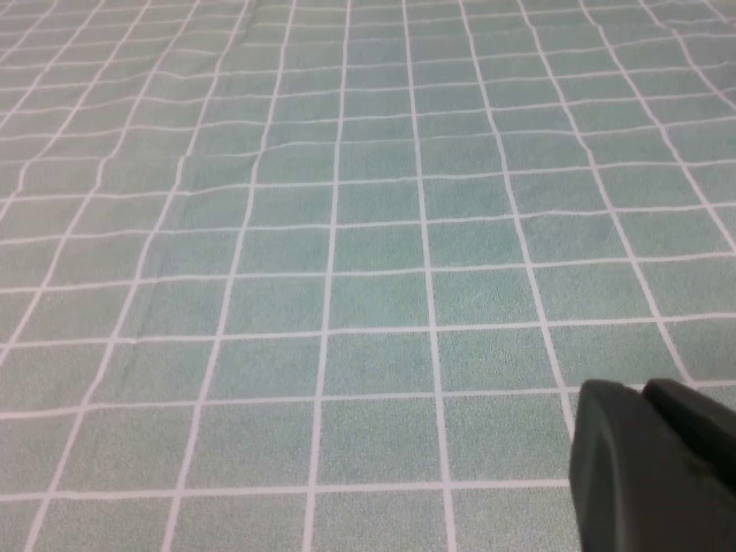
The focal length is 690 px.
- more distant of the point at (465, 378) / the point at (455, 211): The point at (455, 211)
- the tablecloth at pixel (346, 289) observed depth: 0.32 metres
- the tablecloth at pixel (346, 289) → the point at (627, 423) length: 0.23 metres
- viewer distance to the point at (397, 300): 0.31 metres
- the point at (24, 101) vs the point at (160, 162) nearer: The point at (160, 162)
